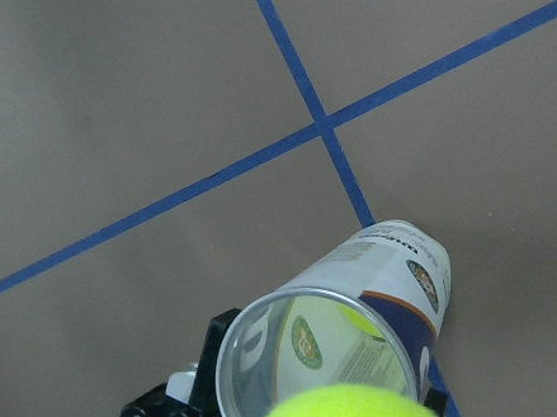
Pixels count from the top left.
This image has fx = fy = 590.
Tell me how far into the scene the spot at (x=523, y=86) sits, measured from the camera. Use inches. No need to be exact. 14
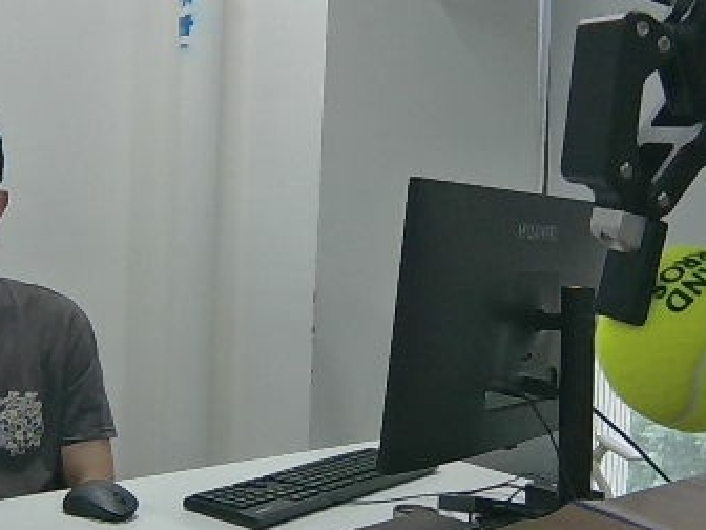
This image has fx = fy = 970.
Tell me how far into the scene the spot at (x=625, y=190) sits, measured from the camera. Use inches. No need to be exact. 13
